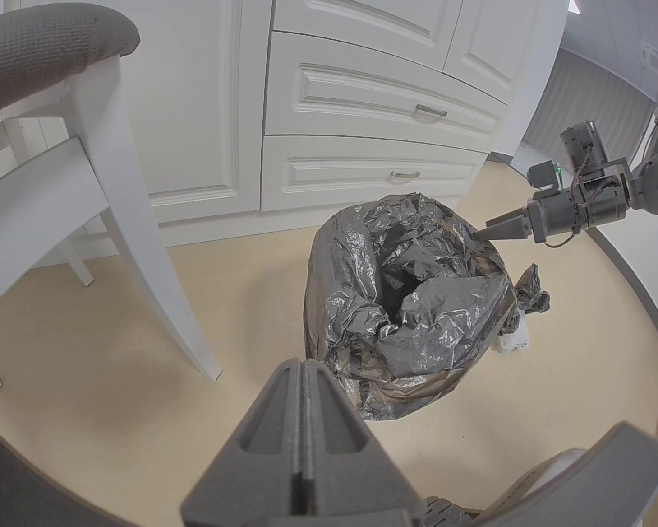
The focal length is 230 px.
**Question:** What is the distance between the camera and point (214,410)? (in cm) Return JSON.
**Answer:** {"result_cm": 30.9}

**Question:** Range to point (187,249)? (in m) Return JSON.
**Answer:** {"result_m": 0.491}

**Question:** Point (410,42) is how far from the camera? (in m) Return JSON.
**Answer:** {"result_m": 0.338}

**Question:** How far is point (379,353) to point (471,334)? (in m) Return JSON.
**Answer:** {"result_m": 0.089}

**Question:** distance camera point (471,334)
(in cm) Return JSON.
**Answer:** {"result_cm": 19.6}

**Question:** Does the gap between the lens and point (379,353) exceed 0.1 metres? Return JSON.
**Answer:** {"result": true}

